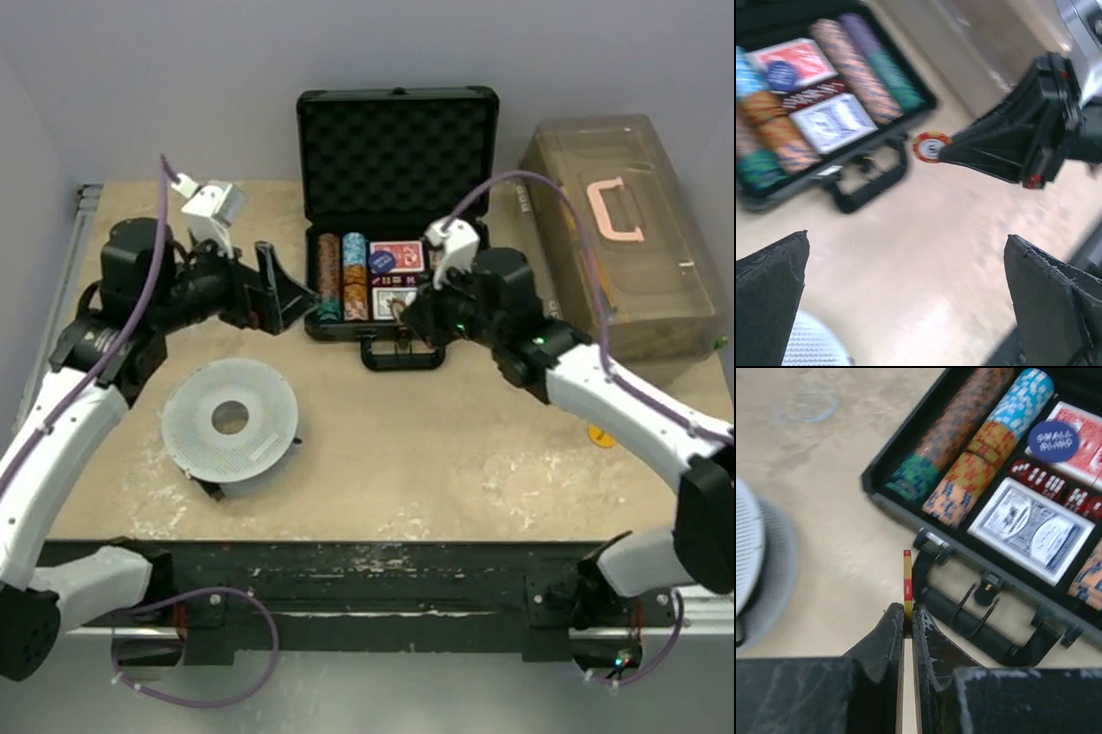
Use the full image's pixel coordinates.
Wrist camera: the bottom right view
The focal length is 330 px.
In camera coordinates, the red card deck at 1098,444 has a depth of 0.312 metres.
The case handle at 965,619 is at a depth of 0.292 metres.
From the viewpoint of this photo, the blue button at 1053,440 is 0.318 metres away.
